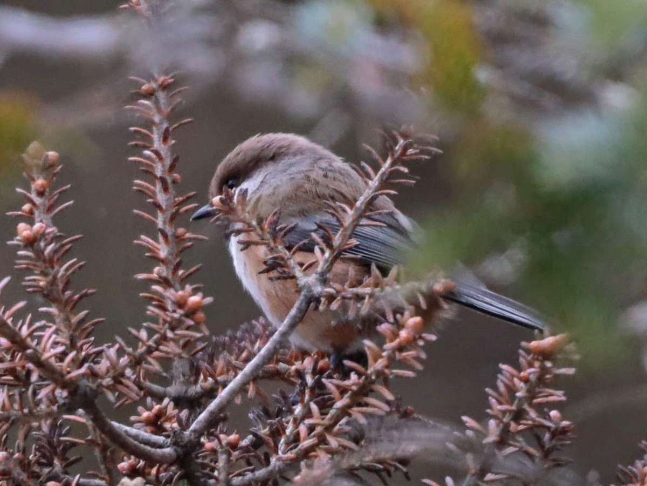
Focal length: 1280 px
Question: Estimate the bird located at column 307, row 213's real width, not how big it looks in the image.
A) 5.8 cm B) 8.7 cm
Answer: A

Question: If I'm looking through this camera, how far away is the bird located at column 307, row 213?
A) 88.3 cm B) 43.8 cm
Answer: B

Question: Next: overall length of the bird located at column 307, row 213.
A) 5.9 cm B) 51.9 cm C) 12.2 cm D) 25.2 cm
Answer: C

